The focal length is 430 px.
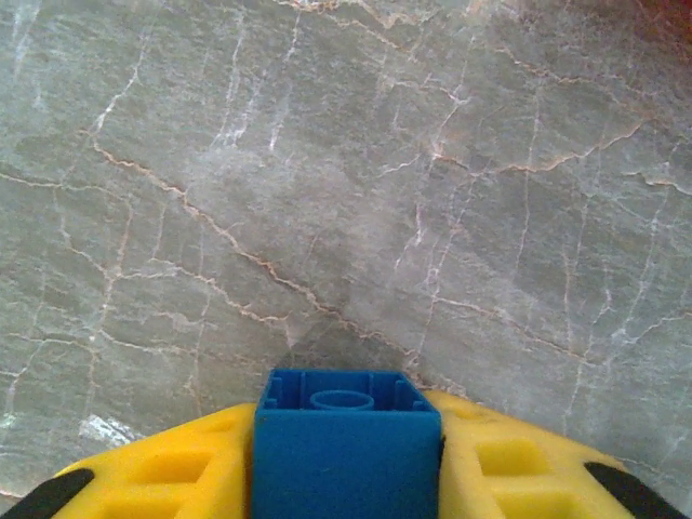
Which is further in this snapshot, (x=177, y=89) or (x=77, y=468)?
(x=177, y=89)

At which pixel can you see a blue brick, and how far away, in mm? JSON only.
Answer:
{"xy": [344, 460], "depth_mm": 75}

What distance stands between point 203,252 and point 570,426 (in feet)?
0.338

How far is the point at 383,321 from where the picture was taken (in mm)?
105

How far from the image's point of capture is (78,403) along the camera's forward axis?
95mm

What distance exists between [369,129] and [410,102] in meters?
0.013

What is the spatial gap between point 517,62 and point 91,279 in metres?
0.119

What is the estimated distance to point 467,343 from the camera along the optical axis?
0.107 meters

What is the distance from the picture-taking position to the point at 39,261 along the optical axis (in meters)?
0.095

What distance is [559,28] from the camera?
0.372ft

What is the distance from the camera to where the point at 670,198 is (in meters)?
0.116

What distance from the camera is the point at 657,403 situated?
0.372ft

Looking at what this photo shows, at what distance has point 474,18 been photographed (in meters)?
0.110

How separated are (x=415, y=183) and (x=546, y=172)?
36 mm

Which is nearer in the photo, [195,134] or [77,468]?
[77,468]

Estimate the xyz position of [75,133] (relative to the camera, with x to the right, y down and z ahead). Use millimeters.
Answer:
(-61, -29, 97)

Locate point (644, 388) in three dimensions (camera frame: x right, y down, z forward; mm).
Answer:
(82, 34, 113)
